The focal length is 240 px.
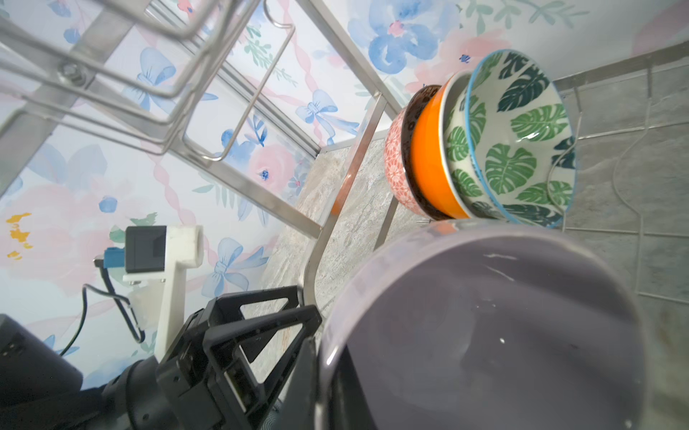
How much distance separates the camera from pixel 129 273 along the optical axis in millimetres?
169

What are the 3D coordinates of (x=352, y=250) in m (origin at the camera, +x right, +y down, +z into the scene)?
(0.044, 0.056, 0.401)

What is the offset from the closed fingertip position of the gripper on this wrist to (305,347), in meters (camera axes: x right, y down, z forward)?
(-0.006, -0.010, -0.016)

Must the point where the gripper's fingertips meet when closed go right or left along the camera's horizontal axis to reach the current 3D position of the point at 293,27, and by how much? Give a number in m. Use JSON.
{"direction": "left", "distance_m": 0.049}

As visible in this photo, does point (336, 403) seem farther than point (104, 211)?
No

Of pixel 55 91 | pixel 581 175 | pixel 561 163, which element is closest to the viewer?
pixel 55 91

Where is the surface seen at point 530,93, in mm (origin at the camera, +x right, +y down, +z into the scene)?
(161, -90, 190)

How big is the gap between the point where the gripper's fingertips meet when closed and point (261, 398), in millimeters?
102

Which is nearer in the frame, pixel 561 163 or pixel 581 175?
pixel 561 163

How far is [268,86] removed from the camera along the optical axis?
573 mm

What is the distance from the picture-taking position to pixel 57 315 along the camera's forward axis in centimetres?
43.9

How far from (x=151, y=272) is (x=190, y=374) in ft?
0.235

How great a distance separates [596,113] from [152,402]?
0.439m

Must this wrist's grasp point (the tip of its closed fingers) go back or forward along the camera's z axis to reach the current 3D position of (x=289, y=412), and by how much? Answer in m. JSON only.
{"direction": "back", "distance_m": 0.039}

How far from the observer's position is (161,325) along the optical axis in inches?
7.00

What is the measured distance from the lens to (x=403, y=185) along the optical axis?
0.201 m

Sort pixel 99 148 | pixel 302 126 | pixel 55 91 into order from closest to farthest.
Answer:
1. pixel 55 91
2. pixel 99 148
3. pixel 302 126

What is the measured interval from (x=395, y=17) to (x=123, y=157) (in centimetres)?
54.0

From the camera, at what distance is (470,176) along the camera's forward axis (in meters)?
0.153

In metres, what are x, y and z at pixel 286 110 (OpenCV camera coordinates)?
(-0.103, -0.255, 0.626)

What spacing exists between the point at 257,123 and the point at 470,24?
501 mm

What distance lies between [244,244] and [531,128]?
0.601 metres

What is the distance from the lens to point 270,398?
0.535 feet

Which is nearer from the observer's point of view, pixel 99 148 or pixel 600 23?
pixel 600 23

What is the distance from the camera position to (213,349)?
0.509 feet

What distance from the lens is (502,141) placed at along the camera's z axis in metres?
0.211

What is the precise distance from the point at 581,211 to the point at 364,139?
0.656ft
